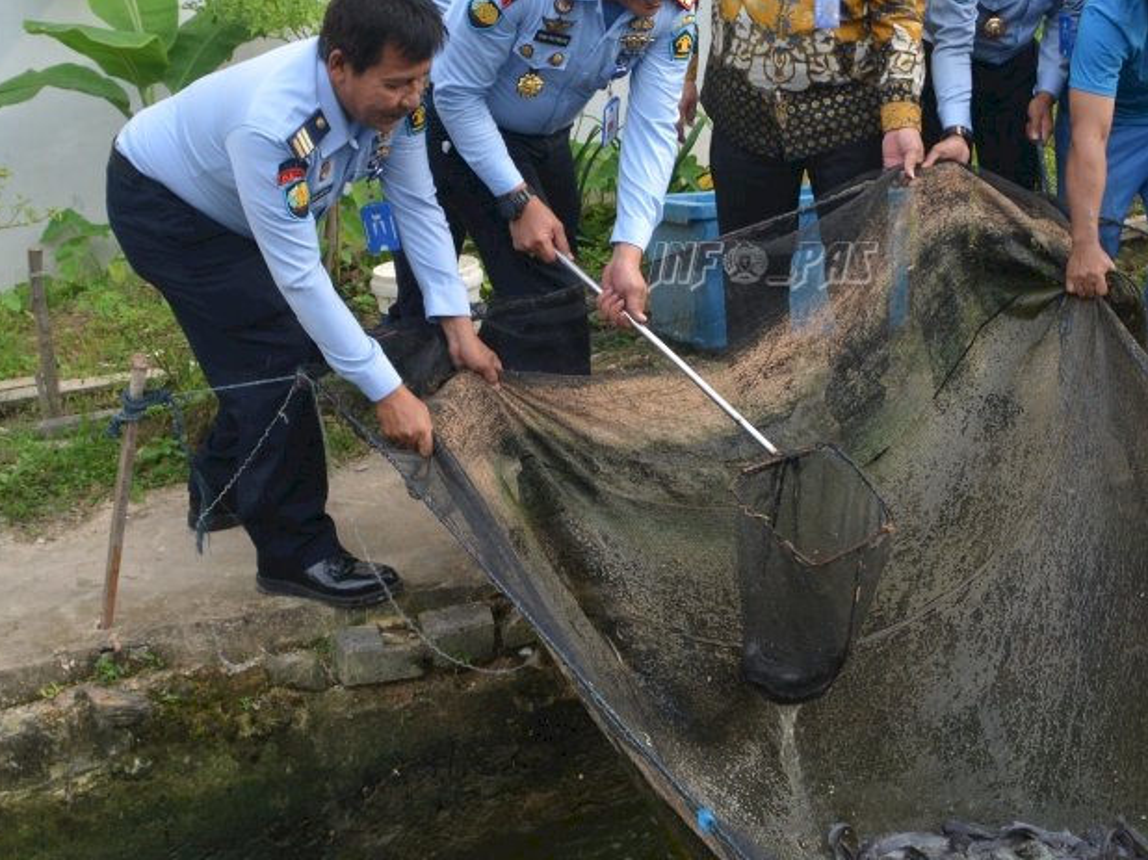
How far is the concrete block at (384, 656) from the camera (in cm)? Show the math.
Opposite edges: (332, 661), (420, 649)
Actual span ~ 19.8 cm
Span in pixels = sqrt((420 - 332)**2 + (661 - 649)**2) = 89 px
Focal length ~ 1830 px
Depth = focal length * actual span / span in pixels = 1830 * 19.8 / 89 = 407.1 cm
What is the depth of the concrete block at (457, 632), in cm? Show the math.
Opposite edges: (420, 631), (497, 631)
Actual span ~ 17.6 cm
Span in pixels = 497 - 420 = 77 px
Depth = focal length * actual span / span in pixels = 1830 * 17.6 / 77 = 418.3 cm
